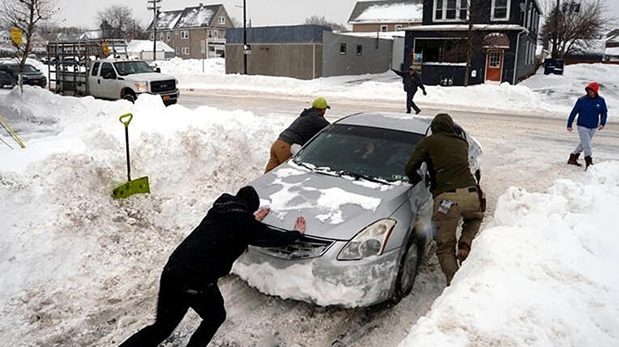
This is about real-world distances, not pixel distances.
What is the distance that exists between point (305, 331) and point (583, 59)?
72245mm

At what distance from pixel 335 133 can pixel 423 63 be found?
91.7ft

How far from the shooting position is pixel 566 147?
1159cm

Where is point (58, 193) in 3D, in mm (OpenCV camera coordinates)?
(-3101, 247, 6040)

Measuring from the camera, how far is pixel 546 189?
8091 mm

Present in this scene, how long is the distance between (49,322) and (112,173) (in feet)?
9.70

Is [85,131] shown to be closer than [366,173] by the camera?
No

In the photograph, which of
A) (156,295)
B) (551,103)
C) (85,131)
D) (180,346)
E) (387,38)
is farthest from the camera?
(387,38)

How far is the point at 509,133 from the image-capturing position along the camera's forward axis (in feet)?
45.0

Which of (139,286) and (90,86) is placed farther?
(90,86)

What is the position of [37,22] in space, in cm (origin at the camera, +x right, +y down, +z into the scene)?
(-839, -466, 1510)

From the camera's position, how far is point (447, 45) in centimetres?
3187

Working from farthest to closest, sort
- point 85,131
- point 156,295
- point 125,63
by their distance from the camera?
point 125,63, point 85,131, point 156,295

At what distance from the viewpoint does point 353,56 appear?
126 feet

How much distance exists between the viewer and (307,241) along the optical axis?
4.12m

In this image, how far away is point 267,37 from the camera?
36.7 meters

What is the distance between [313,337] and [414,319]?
95 centimetres

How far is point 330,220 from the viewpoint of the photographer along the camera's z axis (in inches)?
169

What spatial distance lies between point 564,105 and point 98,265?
71.3 ft

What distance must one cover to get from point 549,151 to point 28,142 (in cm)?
1094

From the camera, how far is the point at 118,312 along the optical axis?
4527 mm

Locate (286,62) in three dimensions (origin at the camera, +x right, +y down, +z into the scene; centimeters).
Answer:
(-172, -834, 3606)
